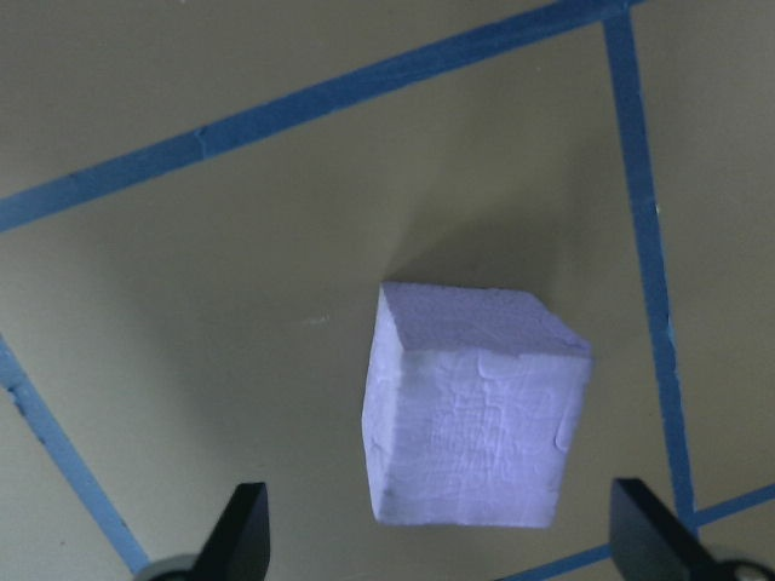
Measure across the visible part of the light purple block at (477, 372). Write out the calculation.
Actual span: about 8.0 cm
Edge pixels: (467, 526), (483, 289)
Apparent span = sqrt((483 - 467)^2 + (526 - 289)^2) = 238 px
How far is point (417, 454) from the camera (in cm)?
16.3
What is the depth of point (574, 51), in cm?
18.6
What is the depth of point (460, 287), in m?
0.210
